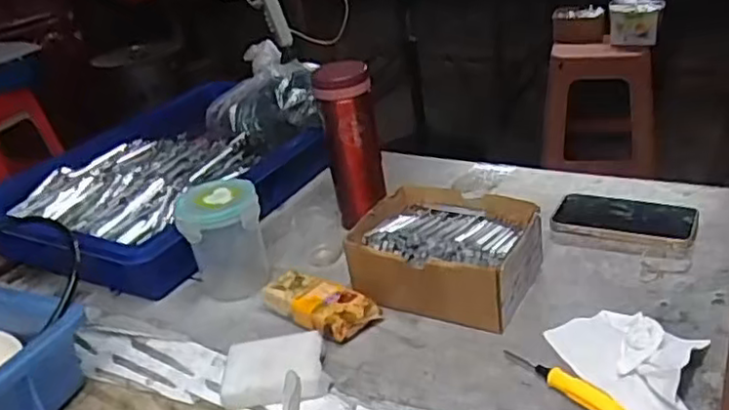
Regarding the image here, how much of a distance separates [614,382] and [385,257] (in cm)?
22.0

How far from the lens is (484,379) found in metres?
0.529

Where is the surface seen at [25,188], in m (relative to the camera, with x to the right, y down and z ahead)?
(-0.389, -0.019, 0.818)

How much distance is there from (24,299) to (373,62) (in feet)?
5.885

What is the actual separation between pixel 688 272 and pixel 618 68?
3.932ft

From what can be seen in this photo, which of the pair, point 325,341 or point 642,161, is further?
point 642,161

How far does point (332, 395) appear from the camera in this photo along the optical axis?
1.770ft

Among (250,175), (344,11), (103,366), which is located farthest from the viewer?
(344,11)

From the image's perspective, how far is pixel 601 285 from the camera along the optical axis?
0.599m

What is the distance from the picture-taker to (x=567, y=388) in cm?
49.1

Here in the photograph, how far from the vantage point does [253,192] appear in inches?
26.07

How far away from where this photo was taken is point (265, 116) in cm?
84.8

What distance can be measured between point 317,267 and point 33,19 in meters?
1.912

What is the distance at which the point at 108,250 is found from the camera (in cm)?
65.6

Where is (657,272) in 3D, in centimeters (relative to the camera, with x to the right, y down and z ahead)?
(27.4, 6.4, 59.5)

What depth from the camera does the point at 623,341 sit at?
52.0cm

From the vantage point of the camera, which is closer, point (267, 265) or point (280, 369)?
point (280, 369)

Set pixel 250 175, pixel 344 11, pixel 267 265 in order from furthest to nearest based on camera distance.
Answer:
pixel 344 11 > pixel 250 175 > pixel 267 265

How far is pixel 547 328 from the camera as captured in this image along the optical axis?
564 millimetres

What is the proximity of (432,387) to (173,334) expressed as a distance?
0.260m

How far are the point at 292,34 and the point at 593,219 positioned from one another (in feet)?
5.208

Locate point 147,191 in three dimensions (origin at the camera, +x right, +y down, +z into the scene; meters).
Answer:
(-0.222, -0.014, 0.717)
